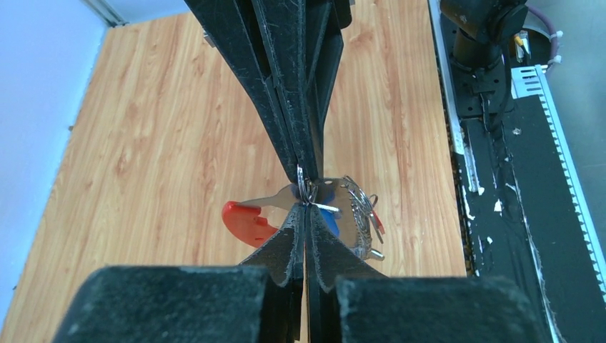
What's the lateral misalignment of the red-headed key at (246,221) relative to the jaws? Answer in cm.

left: 3.2

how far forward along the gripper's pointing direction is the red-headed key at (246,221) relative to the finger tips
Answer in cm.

0.6

